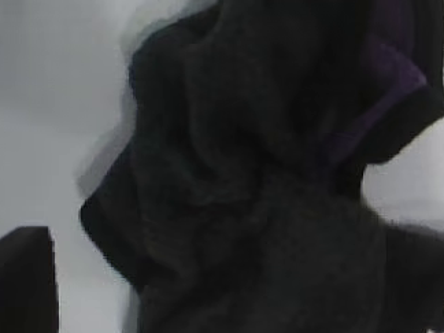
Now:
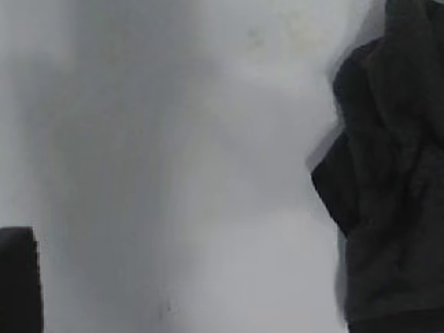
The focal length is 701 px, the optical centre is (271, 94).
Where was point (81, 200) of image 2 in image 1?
out of view
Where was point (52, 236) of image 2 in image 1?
out of view
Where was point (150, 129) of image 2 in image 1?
out of view
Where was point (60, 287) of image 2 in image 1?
out of view
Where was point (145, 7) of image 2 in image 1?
out of view
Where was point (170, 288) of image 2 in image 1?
out of view
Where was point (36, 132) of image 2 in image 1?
out of view
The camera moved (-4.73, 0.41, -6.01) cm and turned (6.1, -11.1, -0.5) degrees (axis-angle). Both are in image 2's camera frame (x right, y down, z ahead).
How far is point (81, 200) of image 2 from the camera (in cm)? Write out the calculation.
Match in image 1: out of view, so can't triangulate
Depth ≈ 27.7 cm
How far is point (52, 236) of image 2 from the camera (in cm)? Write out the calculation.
Match in image 1: out of view, so can't triangulate
Depth ≈ 27.9 cm
